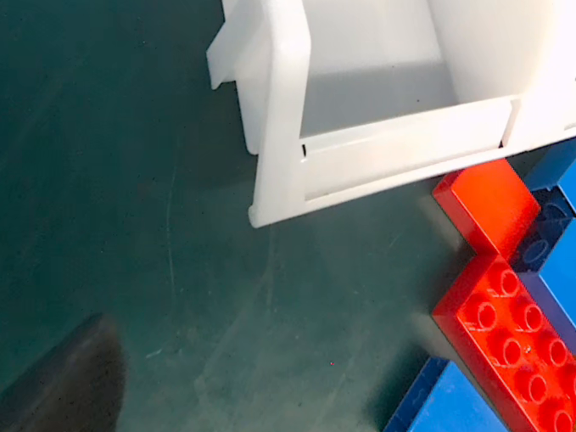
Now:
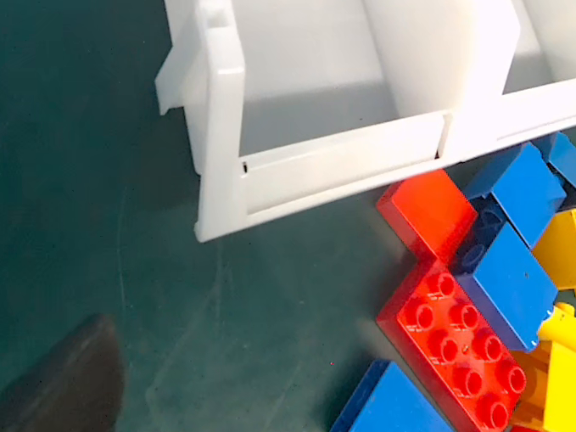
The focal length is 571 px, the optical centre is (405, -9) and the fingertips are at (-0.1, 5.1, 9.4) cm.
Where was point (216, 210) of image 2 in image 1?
[273, 194]
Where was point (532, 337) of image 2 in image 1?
out of view
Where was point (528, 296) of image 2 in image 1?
out of view
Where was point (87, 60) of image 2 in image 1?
[137, 28]
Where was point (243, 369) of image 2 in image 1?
[295, 361]
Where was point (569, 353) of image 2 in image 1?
out of view
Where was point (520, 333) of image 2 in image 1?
out of view
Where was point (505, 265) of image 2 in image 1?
[572, 263]
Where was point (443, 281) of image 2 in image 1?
[505, 278]
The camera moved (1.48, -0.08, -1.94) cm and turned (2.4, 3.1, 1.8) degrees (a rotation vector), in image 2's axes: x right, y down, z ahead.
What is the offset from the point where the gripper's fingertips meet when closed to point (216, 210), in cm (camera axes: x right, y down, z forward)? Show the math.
Match in image 1: (273, 194)
Lens distortion: small
Without the rotation = (273, 194) rotated by (-2.4, -3.1, -1.8) degrees = (245, 229)
Disparity in x = 245 - 216 = 29 px
Pixels from centre = 245 - 405 = -160 px
Depth = (focal length * move right - pixels from centre * move ahead) / disparity = (571 * 1.48 - (-160) * (-1.94)) / 29 = (845.08 - 310.4) / 29 = 534.68 / 29 = 18.4 cm
Right of the camera ~ -6.1 cm
Down from the camera ~ 6.6 cm
Offset = (right, down, depth) - fingertips = (-6.1, 6.6, 18.4) - (-0.1, 5.1, 9.4) = (-6.0, 1.5, 9.0) cm
Would closing now pinch that exact spot? no
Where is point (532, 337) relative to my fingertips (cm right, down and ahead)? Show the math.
Match in image 1: out of view, so can't triangulate
Depth by eye ~ 24.2 cm
Right of the camera ~ 5.4 cm
Down from the camera ~ 13.6 cm
Offset = (right, down, depth) - fingertips = (5.4, 13.6, 24.2) - (-0.1, 5.1, 9.4) = (5.5, 8.5, 14.8) cm
Would closing now pinch that exact spot? no
